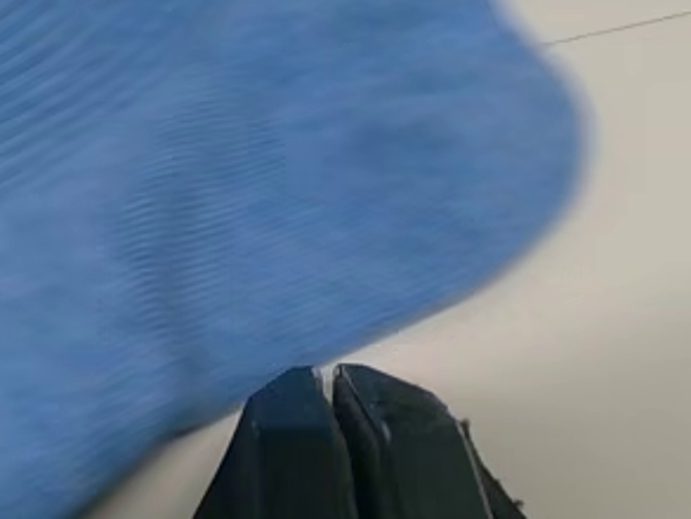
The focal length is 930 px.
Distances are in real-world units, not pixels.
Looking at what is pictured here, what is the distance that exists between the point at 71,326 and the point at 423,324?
0.042m

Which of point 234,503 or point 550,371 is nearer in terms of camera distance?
point 234,503

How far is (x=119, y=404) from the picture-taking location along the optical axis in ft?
0.320

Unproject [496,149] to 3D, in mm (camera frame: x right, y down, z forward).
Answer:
(19, -14, 128)

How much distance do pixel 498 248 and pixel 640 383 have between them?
2.4 centimetres

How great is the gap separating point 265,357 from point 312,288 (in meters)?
0.011

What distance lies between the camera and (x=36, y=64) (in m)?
0.132

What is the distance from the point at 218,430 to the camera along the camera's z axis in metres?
0.104

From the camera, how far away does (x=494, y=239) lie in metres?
0.121

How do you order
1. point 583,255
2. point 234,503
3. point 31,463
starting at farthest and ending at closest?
point 583,255 > point 31,463 > point 234,503

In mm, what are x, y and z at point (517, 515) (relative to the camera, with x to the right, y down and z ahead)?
(13, 19, 72)

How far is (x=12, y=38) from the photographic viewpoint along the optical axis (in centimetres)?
13.7

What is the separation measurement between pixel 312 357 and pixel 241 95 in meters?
0.041

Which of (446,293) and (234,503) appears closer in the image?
(234,503)

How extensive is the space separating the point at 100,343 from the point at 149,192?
0.023 metres

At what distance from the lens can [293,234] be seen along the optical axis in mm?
115

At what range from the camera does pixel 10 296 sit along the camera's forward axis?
0.104 metres

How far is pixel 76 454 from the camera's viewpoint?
0.309 feet

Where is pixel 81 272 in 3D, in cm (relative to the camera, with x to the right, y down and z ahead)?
(-3.1, 0.1, 10.7)

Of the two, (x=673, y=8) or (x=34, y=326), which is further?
(x=673, y=8)

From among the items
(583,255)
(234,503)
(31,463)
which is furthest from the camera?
(583,255)

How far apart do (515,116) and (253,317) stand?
49mm

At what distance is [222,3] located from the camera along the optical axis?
0.457ft
